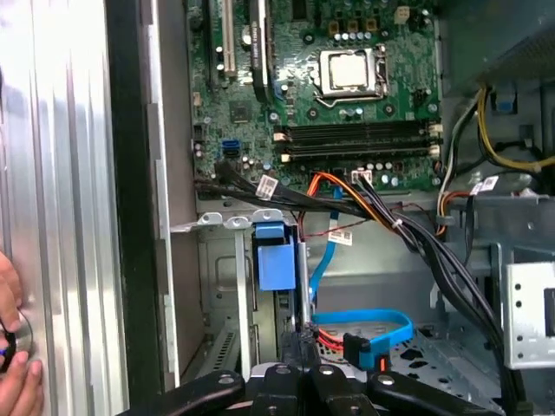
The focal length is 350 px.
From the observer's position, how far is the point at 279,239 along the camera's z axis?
8.00 inches

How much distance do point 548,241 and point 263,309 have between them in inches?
6.99

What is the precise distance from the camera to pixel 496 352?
223mm

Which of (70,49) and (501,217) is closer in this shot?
(501,217)

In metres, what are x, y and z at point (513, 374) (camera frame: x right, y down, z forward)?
(0.150, 0.103, 0.215)

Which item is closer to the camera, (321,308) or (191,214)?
(191,214)

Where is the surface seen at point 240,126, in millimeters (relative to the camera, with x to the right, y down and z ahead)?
(-35, -86, 340)

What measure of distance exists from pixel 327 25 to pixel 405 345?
32.1cm

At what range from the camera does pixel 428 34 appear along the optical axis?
1.099 ft

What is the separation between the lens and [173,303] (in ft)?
0.639

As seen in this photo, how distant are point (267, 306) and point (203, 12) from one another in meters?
0.293

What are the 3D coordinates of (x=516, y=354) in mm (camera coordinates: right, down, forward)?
(138, 81, 195)

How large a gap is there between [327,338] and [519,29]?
252mm

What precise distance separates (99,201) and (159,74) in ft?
0.730

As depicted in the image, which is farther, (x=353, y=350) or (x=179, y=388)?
(x=353, y=350)

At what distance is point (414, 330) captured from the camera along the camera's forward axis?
0.355 m

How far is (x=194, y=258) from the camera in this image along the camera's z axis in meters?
0.339

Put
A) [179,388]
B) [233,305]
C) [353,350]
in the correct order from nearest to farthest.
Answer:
[179,388]
[353,350]
[233,305]

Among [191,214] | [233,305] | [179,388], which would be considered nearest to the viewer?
[179,388]

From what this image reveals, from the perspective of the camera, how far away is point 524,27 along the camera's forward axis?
0.226 m

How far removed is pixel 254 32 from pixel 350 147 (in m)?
0.134

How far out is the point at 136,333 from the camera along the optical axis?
18.8 centimetres

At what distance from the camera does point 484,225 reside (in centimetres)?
26.8
